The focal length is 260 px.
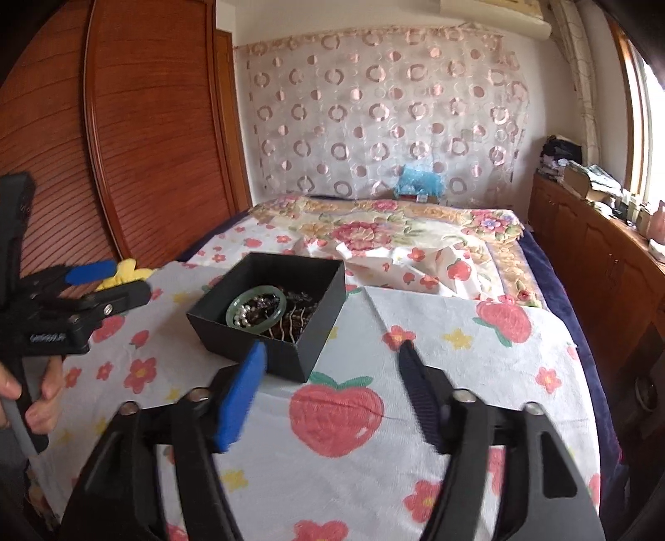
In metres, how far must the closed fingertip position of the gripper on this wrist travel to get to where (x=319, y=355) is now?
0.121

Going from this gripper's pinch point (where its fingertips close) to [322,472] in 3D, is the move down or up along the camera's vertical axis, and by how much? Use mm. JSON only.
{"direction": "down", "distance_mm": 106}

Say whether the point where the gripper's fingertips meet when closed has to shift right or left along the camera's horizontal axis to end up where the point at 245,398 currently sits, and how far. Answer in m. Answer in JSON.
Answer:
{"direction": "left", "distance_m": 0.032}

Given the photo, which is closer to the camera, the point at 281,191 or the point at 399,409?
the point at 399,409

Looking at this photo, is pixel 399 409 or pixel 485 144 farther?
pixel 485 144

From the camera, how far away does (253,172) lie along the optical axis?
2149 millimetres

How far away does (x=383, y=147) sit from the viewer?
5.777 ft

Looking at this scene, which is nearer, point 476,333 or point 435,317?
point 476,333

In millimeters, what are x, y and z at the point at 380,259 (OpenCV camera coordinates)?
(156, -67, 795)

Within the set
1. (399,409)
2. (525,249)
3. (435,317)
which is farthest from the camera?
(525,249)

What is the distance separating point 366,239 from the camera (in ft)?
3.427

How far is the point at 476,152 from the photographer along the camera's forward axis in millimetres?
1525

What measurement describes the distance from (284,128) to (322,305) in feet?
6.912

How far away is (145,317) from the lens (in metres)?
0.309

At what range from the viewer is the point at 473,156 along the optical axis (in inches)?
61.01

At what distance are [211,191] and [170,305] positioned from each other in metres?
0.998

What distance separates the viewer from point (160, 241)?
87.0cm

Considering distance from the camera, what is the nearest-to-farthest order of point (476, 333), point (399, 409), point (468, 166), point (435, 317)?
point (399, 409) → point (476, 333) → point (435, 317) → point (468, 166)

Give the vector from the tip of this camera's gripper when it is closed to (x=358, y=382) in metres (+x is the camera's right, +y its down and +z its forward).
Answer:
(0.023, 0.055, 0.088)

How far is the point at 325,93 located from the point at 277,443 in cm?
213.1

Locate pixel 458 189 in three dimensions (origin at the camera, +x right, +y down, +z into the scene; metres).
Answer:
(0.996, -0.710, 1.741)

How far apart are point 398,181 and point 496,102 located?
106.4 cm

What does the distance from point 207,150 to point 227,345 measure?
46.54 inches

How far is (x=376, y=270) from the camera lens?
30.92 inches

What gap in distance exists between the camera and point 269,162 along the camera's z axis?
206.2 centimetres

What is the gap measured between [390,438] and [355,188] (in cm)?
205.5

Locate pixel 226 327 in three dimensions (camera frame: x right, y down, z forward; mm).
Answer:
(-92, 41, 207)
